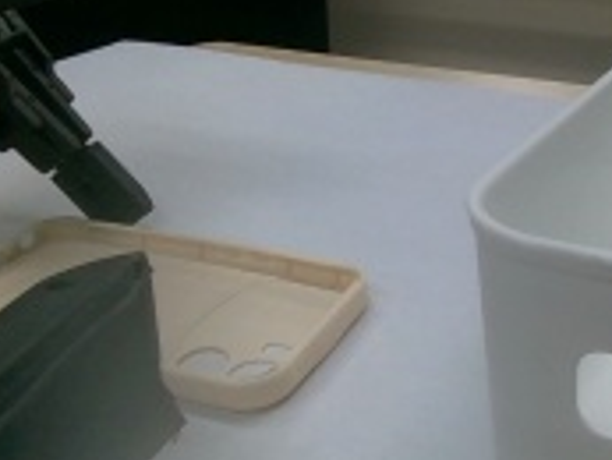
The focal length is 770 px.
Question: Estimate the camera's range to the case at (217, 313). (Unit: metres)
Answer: Approx. 0.310 metres

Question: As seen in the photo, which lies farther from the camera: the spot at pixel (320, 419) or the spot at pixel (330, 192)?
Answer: The spot at pixel (330, 192)

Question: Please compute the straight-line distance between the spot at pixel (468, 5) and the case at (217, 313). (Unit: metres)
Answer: Approx. 1.514 metres

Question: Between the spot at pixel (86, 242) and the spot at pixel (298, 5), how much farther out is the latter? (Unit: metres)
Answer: Approx. 1.156 metres

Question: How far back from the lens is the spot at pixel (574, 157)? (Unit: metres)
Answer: Approx. 0.199 metres

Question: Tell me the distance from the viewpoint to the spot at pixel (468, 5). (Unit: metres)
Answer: Approx. 1.671 metres

